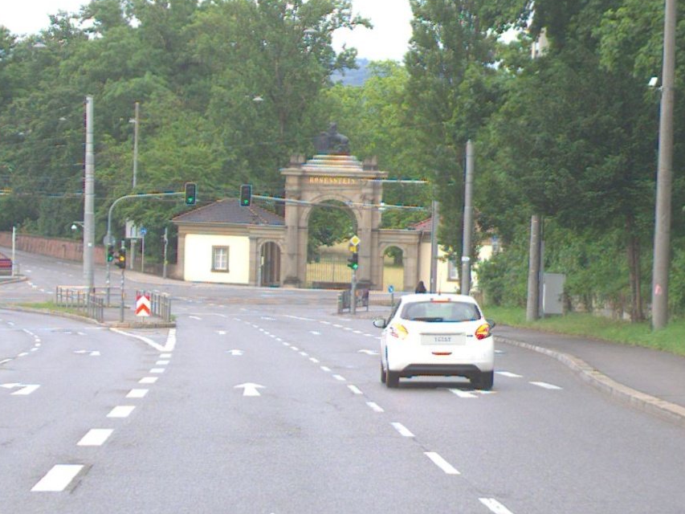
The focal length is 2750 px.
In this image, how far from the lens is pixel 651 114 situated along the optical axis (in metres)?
78.9

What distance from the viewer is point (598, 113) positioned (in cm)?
7780

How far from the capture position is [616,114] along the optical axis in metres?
78.6

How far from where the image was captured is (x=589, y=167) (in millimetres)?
77918

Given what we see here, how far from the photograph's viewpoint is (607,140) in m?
77.6

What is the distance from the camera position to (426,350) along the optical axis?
41.7 metres

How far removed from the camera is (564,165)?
7781 centimetres

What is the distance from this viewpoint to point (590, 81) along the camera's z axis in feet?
256

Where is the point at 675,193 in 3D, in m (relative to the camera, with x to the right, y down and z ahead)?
(9.44, -1.80, 78.03)

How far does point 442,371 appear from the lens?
41650 mm
